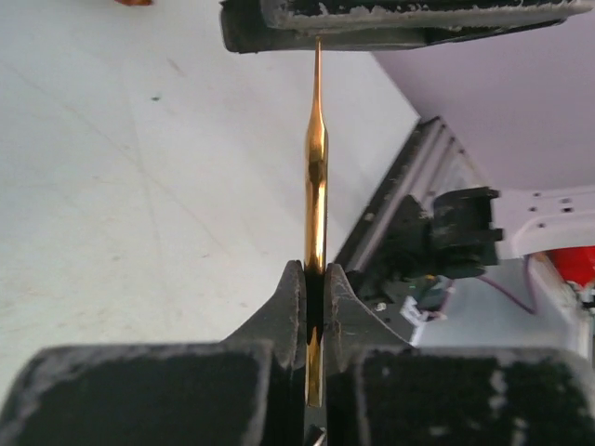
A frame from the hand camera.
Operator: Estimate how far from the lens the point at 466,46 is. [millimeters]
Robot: about 602 mm
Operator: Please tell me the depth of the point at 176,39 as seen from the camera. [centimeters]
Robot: about 42.7 cm
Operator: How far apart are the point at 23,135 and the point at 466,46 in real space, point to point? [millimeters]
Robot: about 588 mm
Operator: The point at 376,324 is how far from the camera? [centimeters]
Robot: about 8.7 cm
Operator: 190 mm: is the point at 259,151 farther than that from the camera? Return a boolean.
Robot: true
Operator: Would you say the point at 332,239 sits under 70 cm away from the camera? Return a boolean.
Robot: true
